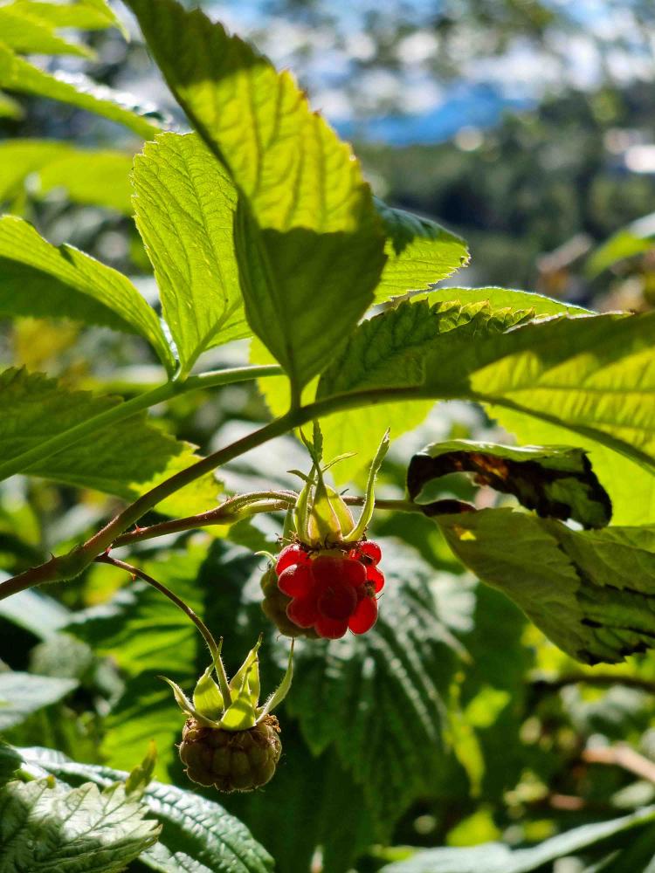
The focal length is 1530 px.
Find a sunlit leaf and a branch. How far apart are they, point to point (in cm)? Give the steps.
Sunlit leaf: pixel (189, 242), depth ~ 20.8 cm
Branch: pixel (209, 518), depth ~ 19.5 cm
Difference in the image plane ~ 3.7 cm
Depth difference = 20.8 - 19.5 = 1.3 cm
Straight-line distance = sqrt(difference in the image plane**2 + depth difference**2) = sqrt(3.7**2 + 1.3**2) = 3.9 cm
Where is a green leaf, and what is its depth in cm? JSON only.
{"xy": [383, 690], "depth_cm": 31.6}
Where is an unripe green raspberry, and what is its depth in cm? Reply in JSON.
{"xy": [230, 754], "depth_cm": 21.0}
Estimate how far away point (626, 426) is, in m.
0.179
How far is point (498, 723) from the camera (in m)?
0.421
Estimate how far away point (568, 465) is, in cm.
19.7
